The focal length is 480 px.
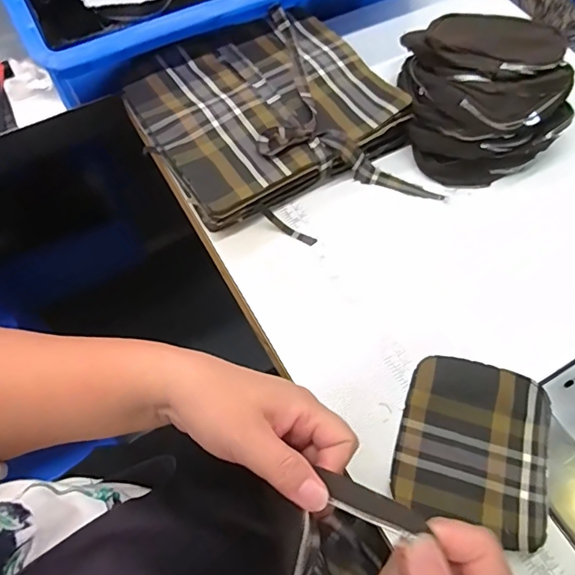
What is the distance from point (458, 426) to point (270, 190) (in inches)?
10.71

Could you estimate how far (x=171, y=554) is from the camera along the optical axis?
0.908ft

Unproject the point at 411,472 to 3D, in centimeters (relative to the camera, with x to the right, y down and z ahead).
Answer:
(9.8, 14.7, 38.2)

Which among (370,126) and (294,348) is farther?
(370,126)

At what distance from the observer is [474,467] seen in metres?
0.384

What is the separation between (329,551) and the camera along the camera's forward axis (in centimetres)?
34.8

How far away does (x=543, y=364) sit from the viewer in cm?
42.6

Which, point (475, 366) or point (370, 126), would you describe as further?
point (370, 126)

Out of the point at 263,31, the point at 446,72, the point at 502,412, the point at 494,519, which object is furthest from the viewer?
the point at 263,31

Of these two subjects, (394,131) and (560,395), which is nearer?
(560,395)

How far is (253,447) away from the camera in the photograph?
27.2 centimetres

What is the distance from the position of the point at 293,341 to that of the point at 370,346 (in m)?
0.070

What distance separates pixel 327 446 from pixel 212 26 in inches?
18.92

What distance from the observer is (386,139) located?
20.33 inches

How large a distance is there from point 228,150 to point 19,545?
0.374 metres

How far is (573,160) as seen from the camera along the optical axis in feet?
1.720

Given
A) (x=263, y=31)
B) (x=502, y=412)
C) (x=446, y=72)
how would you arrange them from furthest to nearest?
(x=263, y=31), (x=446, y=72), (x=502, y=412)

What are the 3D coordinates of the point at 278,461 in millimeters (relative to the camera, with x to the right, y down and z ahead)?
(-5, 98, 269)

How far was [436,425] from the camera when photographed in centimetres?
39.6

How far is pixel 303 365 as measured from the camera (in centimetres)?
42.9

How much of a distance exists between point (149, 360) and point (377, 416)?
0.199 m

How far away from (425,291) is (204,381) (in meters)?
0.252

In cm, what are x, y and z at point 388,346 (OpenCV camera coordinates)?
(8.9, 5.3, 42.8)
